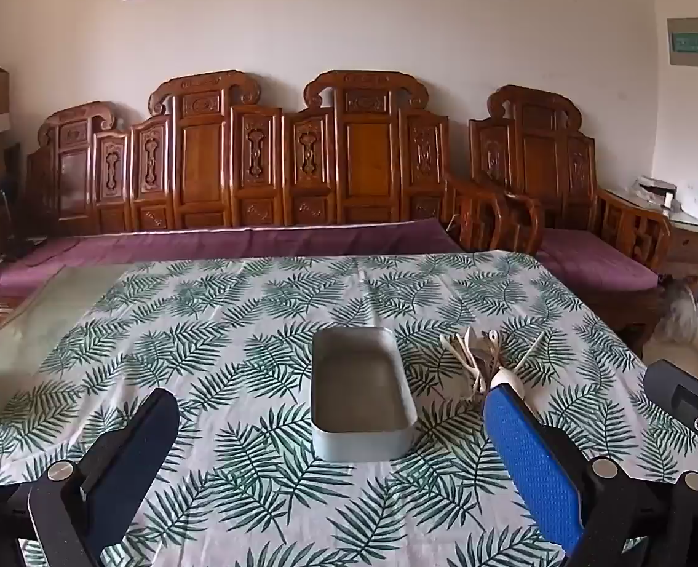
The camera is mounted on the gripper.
<question>Could you check which is nearer to the camera, the table seen at 271,542 or the spot at 463,315?</question>
<answer>I'd say the table seen at 271,542.</answer>
<question>does the spot at 234,372 exceed 100 cm in distance from the camera</question>
<answer>no</answer>
<question>Give the range difference of the spot at 323,117 relative to the spot at 155,372.</question>
<answer>Something like 92.8 cm.</answer>
<question>From the camera's point of view, is the empty grey rectangular box seen at 363,397 more than 100 cm away?</question>
<answer>no</answer>
<question>dist the table seen at 271,542 to the empty grey rectangular box seen at 363,397?</question>
<answer>About 24.3 cm.</answer>
<question>How far into the scene is the spot at 147,56, counting from the camera?</question>
<answer>130.9 cm or so.</answer>
